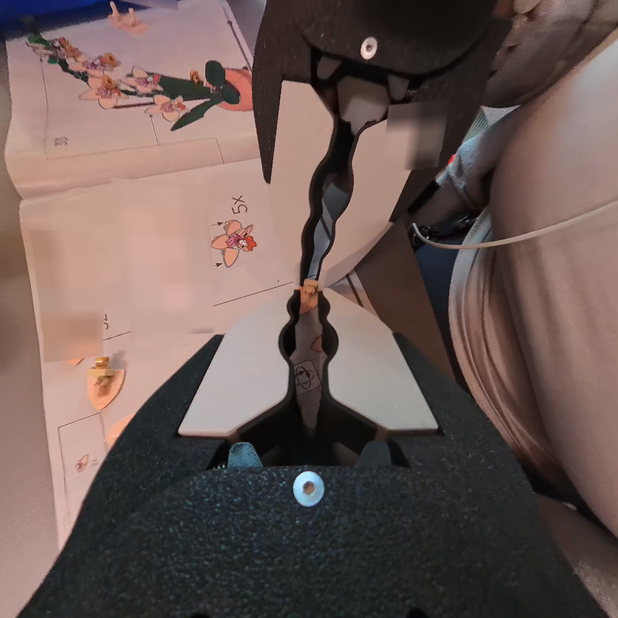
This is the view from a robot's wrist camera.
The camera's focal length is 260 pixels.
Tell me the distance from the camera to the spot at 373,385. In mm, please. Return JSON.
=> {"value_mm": 76}
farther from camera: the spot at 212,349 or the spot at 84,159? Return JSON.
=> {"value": "spot at 84,159"}
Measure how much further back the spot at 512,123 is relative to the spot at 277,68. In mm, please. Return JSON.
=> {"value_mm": 54}
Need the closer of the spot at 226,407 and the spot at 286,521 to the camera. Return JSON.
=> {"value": "spot at 286,521"}
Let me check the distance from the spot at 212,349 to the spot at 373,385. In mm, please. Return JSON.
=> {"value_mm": 55}
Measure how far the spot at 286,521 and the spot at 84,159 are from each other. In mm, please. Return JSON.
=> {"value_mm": 230}
